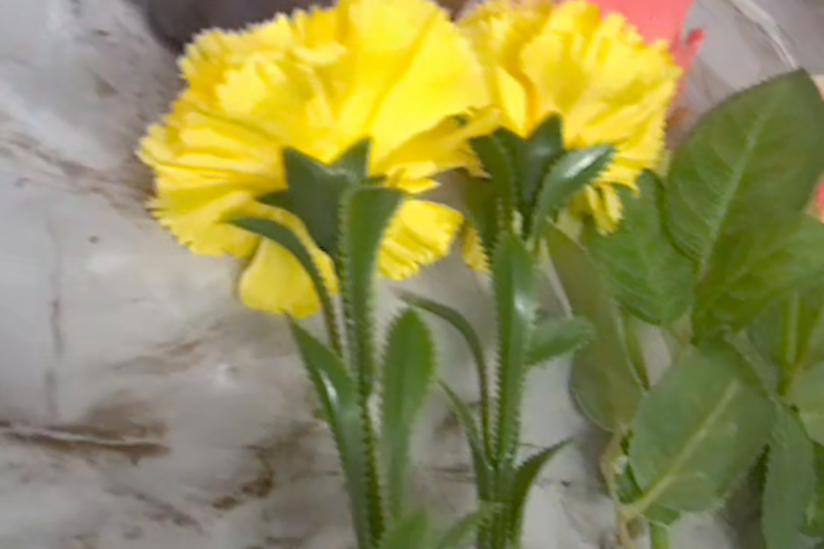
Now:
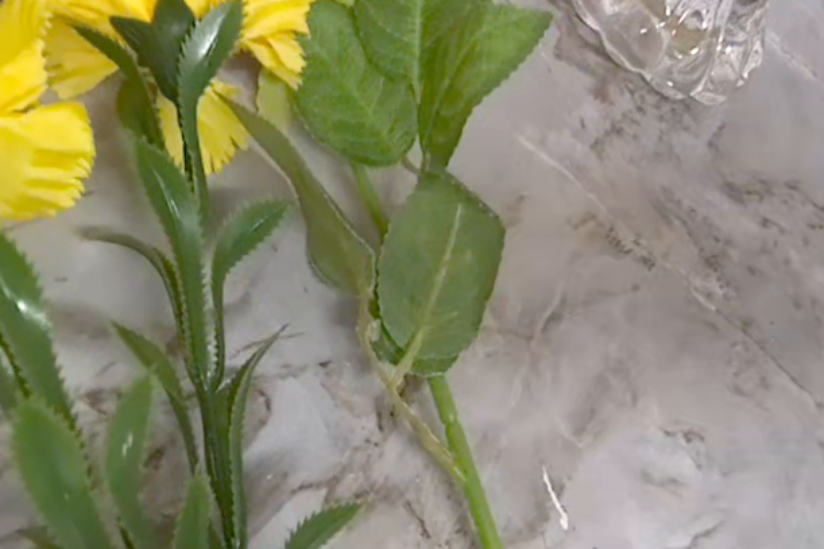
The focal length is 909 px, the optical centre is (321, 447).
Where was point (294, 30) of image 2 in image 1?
[625, 185]
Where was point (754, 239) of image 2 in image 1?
out of view
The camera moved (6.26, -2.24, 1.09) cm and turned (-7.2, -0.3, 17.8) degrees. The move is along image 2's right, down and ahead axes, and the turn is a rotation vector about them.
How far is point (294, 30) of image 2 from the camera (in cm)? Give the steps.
Match in image 1: (625, 185)
Lens distortion: small, but non-square pixels can throw off triangulation
Depth ≈ 22.9 cm
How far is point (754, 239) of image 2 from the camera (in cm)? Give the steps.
Match in image 1: out of view, so can't triangulate
Depth ≈ 32.3 cm
